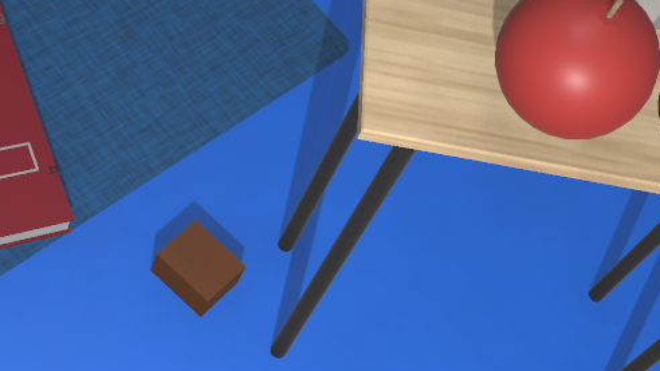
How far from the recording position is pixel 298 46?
2.984ft

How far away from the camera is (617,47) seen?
0.558 m

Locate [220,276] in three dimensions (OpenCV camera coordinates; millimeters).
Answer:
(-61, 51, 794)

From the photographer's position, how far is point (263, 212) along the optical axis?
2.778 feet

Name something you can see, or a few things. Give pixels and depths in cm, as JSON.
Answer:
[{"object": "block", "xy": [197, 268], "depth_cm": 79.3}]

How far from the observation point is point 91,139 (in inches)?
33.02

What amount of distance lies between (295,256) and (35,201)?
0.503 ft

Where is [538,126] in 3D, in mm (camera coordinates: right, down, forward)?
(85, -24, 582)

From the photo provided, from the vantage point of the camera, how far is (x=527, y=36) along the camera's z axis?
0.565m

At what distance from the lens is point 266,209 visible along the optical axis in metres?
0.848

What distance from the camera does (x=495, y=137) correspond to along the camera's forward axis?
59.7 cm

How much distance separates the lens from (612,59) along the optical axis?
1.827 feet
